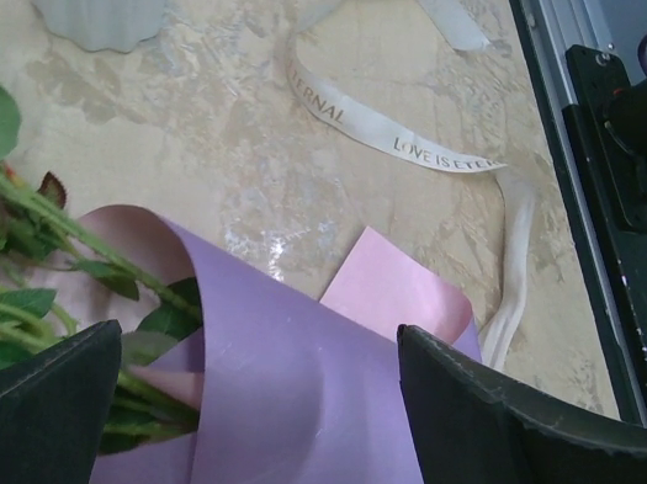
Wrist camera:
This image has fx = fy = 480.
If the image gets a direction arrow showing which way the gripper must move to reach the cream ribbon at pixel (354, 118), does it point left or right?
right

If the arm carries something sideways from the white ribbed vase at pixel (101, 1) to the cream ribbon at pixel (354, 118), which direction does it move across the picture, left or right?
right

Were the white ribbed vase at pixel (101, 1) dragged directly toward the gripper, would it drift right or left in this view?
right

